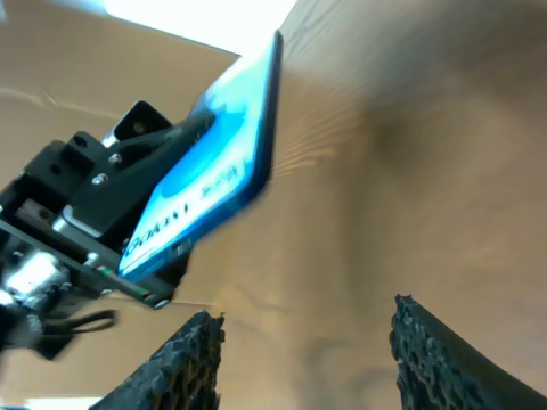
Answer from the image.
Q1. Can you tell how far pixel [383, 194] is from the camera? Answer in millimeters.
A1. Depth: 302 millimeters.

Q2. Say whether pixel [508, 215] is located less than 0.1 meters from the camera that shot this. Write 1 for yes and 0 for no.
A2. 0

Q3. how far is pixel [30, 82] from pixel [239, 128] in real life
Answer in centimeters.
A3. About 80.1 centimeters apart.

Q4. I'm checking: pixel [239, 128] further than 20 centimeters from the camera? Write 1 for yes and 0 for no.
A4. 0

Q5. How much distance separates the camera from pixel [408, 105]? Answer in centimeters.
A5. The depth is 28.9 centimeters.

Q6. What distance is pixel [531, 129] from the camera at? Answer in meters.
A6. It's about 0.183 meters away.

